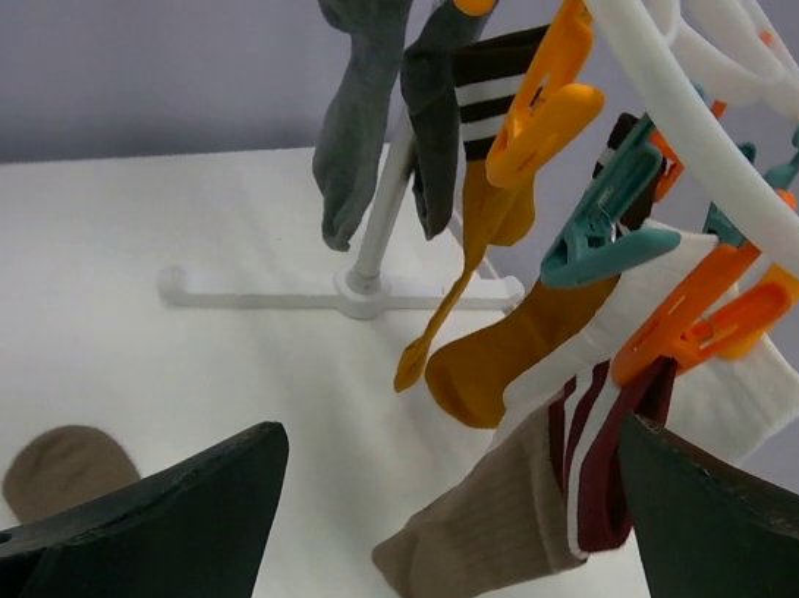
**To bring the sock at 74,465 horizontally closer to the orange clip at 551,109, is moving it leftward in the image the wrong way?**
Yes

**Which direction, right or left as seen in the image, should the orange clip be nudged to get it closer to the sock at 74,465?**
Left

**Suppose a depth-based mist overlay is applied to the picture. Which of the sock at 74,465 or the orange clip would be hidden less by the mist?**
The orange clip

